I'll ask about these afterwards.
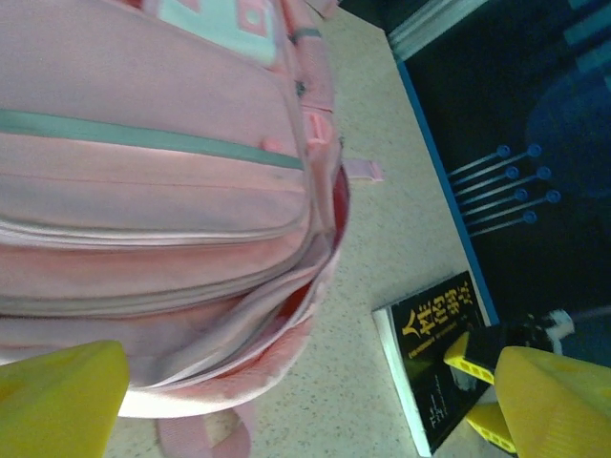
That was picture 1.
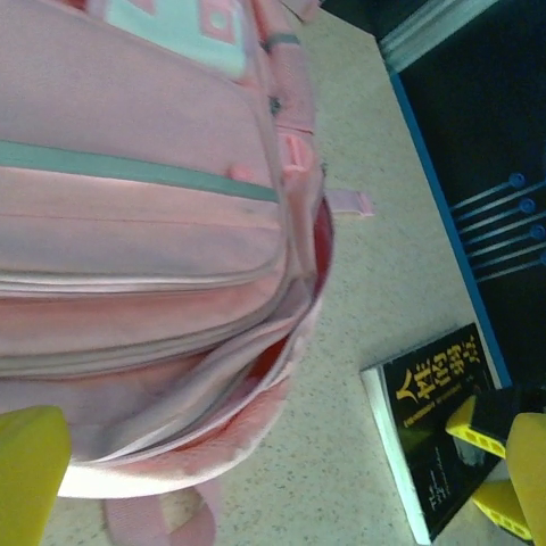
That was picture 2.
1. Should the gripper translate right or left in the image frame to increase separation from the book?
left
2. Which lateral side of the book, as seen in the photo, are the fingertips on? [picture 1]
left
